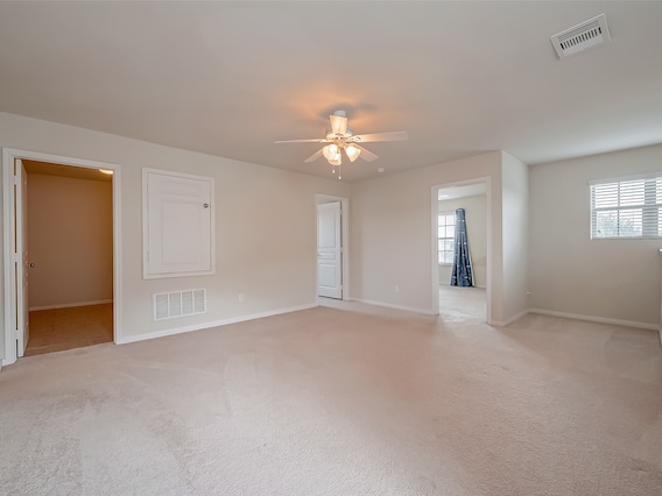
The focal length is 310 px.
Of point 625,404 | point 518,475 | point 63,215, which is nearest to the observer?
point 518,475

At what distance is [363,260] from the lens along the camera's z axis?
6249 mm

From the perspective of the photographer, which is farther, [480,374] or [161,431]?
[480,374]

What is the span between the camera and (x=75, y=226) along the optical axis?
6.05 meters

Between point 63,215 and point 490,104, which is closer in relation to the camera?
point 490,104

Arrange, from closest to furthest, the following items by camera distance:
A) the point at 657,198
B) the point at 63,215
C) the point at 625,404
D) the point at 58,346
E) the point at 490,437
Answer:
the point at 490,437
the point at 625,404
the point at 58,346
the point at 657,198
the point at 63,215

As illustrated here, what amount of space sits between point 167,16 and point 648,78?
351 cm

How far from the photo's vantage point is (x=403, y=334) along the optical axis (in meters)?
4.01

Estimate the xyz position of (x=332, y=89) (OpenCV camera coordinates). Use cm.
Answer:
(1, -131, 257)

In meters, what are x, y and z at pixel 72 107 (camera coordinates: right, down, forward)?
(-2.44, -1.33, 2.91)

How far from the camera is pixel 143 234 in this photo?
3858 mm

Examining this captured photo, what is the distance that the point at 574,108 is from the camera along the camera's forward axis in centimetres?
304

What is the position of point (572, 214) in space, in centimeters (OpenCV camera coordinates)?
(376, -52, 494)

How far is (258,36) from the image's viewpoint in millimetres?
1941

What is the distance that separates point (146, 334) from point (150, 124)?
250 cm

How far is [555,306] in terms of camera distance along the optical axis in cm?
513

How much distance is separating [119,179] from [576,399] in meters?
4.94

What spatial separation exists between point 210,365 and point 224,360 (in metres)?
0.15

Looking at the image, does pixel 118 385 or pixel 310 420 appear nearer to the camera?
pixel 310 420

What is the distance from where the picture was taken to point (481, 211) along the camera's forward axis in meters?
8.13

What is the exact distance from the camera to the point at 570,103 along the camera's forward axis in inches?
115

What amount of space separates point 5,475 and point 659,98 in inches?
211

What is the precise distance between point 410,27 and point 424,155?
2.84m
